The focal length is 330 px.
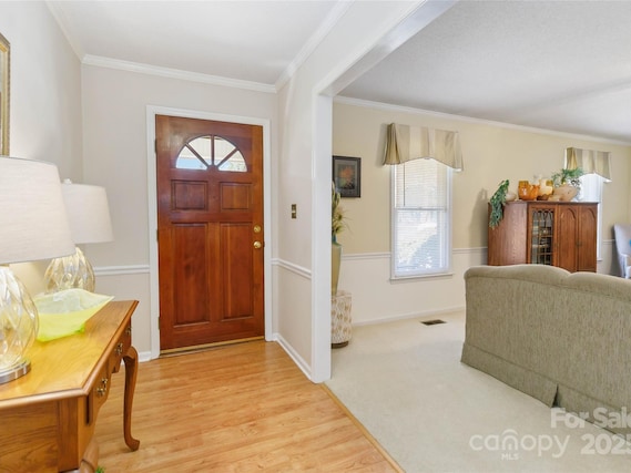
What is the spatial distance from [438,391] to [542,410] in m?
0.60

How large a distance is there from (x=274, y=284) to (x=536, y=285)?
2.16 m

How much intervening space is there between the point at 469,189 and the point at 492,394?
2.69 m

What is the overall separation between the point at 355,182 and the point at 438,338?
1820 mm

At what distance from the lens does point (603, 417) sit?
1854mm

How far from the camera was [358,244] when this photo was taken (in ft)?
11.9

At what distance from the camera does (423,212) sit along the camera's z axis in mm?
3974

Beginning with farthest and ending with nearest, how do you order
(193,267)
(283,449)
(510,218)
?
(510,218) → (193,267) → (283,449)

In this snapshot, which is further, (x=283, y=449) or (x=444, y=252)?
(x=444, y=252)

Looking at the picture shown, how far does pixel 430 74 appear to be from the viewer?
290 cm

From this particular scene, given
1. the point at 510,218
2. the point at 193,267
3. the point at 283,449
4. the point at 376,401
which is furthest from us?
the point at 510,218

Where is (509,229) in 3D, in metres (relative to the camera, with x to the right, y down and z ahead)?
(2.35, -0.08, 4.00)

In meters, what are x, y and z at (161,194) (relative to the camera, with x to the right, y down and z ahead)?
(-1.34, -0.37, 2.82)

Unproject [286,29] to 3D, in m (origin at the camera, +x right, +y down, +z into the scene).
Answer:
(-0.20, -1.41, 2.23)

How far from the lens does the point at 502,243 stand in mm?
4069

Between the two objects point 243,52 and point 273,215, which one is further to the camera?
point 273,215

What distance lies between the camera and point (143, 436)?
1.81 metres

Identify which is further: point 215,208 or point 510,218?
point 510,218

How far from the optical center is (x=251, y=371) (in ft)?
8.52

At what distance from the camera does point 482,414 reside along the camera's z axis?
2007 mm

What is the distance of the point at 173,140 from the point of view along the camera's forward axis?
285cm

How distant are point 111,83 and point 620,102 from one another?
16.7 feet

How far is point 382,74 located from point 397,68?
0.16 metres
